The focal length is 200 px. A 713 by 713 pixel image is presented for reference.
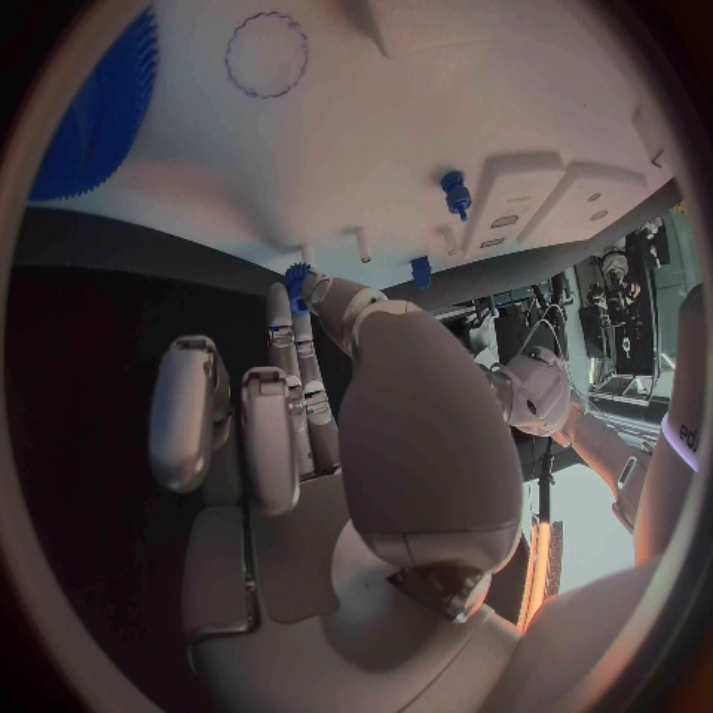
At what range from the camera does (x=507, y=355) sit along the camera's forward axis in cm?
115.1

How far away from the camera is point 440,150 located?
0.244 ft

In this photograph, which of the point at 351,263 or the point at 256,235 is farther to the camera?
the point at 351,263

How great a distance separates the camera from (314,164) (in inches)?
2.99

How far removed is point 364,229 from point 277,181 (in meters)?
0.072

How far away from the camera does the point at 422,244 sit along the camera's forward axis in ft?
0.564

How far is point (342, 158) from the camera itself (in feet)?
0.250

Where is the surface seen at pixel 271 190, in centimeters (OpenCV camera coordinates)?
(-4.0, -6.7, 8.4)

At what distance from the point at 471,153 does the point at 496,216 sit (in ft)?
0.208

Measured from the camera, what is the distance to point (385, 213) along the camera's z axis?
0.401ft

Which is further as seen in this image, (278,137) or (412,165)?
(412,165)

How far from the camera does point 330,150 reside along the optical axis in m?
0.071

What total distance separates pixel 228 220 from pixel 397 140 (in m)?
0.094

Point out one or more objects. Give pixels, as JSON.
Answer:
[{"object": "blue toothed gear", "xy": [89, 104]}]

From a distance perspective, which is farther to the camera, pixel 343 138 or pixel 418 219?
pixel 418 219

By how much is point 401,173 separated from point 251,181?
0.077 m

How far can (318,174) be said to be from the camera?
0.272 ft

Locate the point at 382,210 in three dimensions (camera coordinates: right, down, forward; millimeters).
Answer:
(21, -78, 119)
